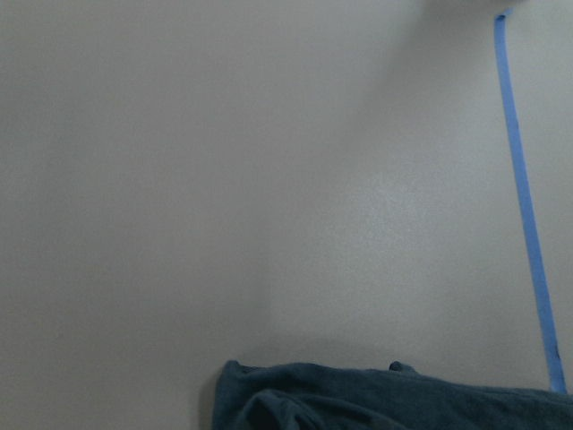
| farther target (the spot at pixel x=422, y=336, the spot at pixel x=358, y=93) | the spot at pixel x=358, y=93 |
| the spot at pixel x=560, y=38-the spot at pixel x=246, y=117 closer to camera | the spot at pixel x=246, y=117 |
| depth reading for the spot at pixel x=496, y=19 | 0.34 m |
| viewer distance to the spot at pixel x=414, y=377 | 0.21 m |
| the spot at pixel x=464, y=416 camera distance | 0.21 m |
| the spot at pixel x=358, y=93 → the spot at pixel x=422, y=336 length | 0.16 m |
